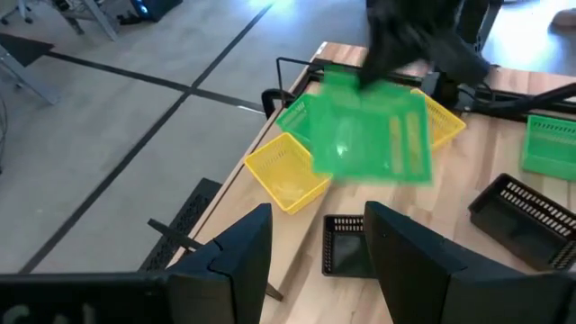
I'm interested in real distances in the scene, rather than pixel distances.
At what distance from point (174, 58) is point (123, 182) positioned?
1.36m

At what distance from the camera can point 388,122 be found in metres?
0.32

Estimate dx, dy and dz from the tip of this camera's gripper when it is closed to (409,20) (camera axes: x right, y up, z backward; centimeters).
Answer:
(9.9, 15.2, -15.6)

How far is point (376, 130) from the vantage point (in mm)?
319

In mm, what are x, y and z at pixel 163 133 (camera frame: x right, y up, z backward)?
(-920, 227, -2096)

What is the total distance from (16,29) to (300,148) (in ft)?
15.36

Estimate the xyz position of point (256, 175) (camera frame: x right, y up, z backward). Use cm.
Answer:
(-6.7, -2.1, -57.8)

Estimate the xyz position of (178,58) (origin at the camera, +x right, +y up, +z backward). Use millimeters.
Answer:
(-1031, 984, -2663)

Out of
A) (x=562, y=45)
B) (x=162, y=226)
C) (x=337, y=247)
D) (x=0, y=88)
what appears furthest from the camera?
(x=0, y=88)

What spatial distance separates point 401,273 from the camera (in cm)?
7.8

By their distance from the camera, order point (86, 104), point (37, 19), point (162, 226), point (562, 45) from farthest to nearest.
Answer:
1. point (37, 19)
2. point (86, 104)
3. point (562, 45)
4. point (162, 226)

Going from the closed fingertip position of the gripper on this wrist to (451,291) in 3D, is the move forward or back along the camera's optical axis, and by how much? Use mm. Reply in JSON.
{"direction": "back", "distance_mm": 52}

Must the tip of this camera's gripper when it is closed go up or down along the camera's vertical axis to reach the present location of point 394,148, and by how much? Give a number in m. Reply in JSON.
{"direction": "up", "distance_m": 0.037}

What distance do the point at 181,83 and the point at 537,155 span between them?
2417 mm

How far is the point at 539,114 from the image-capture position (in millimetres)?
651

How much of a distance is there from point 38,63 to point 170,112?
6.370ft

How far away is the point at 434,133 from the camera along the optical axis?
2.245 ft

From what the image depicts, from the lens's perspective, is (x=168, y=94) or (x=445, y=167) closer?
(x=445, y=167)

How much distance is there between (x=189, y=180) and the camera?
181.2 cm

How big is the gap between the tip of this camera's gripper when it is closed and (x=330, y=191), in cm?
54.0

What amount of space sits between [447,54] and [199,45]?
291.0 centimetres

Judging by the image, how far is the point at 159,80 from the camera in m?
2.51

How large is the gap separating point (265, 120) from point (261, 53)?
848 millimetres

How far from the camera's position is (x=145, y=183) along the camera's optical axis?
1847 millimetres

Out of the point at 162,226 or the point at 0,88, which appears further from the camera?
the point at 0,88

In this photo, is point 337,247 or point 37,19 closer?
point 337,247

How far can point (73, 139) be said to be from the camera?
2.20 m
